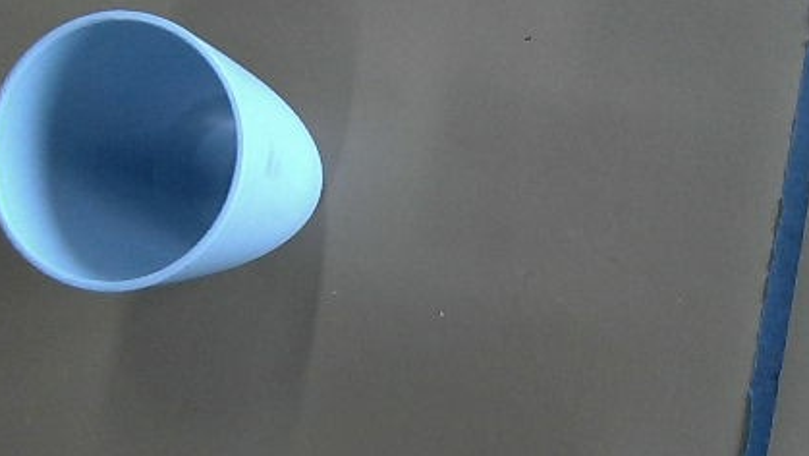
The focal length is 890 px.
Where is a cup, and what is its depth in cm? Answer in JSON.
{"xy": [138, 155], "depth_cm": 32.9}
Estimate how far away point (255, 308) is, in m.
0.351
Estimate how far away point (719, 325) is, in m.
0.330
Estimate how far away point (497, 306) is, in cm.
34.0
